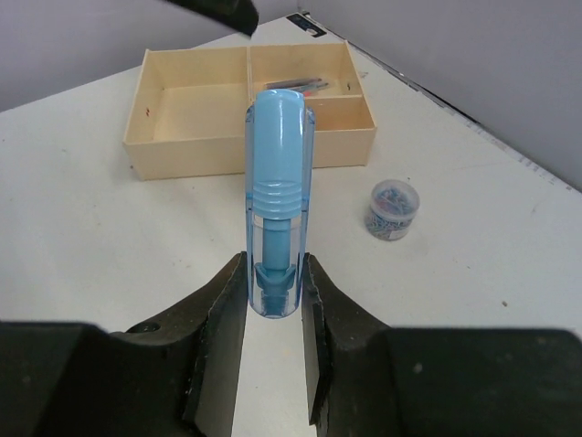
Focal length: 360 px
For point x=76, y=96 and point x=156, y=320, how much farther from the camera is the first? No need to be exact.
55 centimeters.
checking depth order, point x=261, y=359 or point x=260, y=47 nearer the camera?
Point x=261, y=359.
how far is it point x=156, y=320 to point x=106, y=314
No need to be exact.
37 centimeters.
